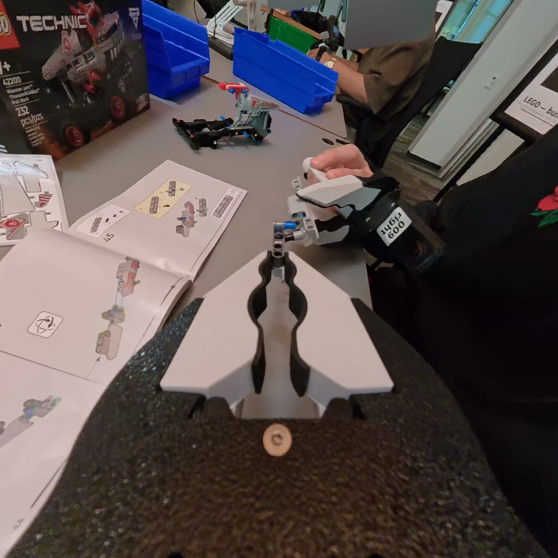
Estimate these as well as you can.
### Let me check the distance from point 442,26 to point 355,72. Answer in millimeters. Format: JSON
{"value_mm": 872}

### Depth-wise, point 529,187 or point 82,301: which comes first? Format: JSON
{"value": "point 82,301"}

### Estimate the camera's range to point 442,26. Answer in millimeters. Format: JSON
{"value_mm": 1297}

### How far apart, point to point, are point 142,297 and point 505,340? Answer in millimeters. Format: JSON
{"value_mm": 313}

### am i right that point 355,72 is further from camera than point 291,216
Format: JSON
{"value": true}

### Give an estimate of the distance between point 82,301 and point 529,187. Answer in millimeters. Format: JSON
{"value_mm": 406}

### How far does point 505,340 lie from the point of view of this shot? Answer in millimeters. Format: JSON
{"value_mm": 205}

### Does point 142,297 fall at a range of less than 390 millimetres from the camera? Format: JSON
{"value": true}

